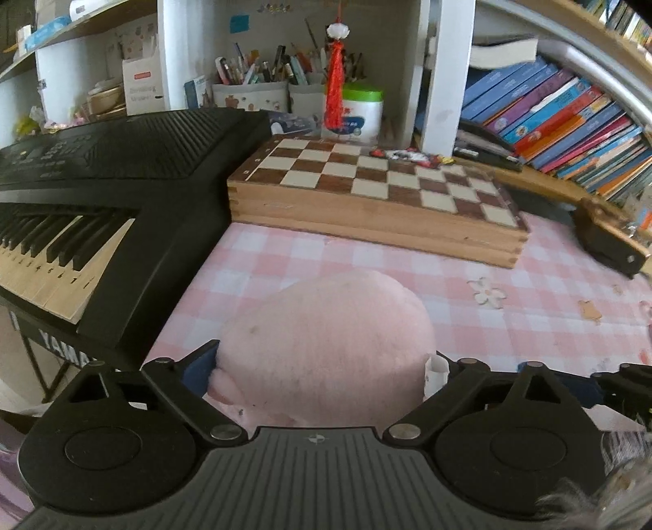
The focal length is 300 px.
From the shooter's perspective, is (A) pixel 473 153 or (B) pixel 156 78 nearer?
(A) pixel 473 153

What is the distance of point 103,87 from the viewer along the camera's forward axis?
0.503 m

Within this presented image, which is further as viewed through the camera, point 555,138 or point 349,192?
point 555,138

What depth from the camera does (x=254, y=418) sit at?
10.5 centimetres

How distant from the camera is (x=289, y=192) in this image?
10.21 inches

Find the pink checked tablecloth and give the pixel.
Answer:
[408,277]

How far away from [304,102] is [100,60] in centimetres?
63.3

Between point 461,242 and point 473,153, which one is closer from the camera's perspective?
point 461,242

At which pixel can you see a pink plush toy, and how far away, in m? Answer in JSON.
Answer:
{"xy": [326, 338], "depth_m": 0.109}

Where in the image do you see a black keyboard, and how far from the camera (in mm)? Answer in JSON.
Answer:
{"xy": [102, 195], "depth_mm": 274}

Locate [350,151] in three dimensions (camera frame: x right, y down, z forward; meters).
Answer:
(0.040, -0.136, 0.325)

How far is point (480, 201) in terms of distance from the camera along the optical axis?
0.262m

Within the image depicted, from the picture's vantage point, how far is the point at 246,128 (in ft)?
1.126

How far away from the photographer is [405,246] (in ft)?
0.881

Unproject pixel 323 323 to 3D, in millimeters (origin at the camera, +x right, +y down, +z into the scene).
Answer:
(3, 19, 112)

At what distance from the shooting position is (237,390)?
0.358 ft

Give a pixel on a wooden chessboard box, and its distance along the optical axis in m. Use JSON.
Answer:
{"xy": [375, 199], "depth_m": 0.248}

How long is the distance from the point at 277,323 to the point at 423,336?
0.186ft

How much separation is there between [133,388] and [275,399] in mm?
51

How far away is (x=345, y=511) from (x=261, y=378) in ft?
0.238

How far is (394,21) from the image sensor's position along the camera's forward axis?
1.384 ft
